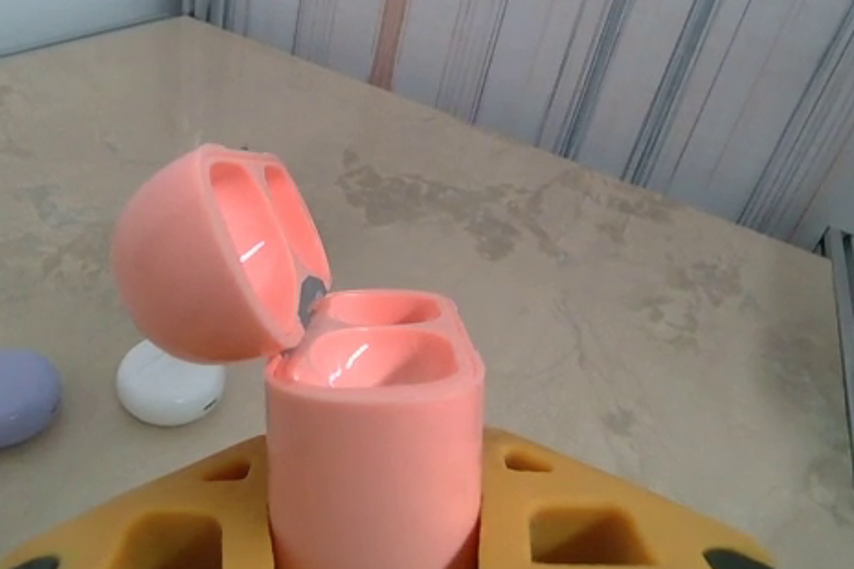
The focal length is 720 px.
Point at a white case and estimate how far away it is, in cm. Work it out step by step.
Location: (169, 382)
Opposite edges: (116, 371), (215, 406)
Size in the image = sqrt((215 - 116)^2 + (406 - 371)^2) = 105 px
Actual size: about 4.8 cm
Depth = focal length * actual size / size in the image = 720 * 4.8 / 105 = 32.9 cm
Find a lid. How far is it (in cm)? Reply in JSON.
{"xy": [213, 252], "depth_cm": 6.0}
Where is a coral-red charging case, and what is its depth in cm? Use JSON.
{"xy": [375, 487], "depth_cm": 6.0}
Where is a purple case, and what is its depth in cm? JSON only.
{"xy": [0, 397], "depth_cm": 30.4}
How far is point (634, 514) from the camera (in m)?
0.067
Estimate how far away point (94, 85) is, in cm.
63.0
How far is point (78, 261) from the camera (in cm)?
42.2
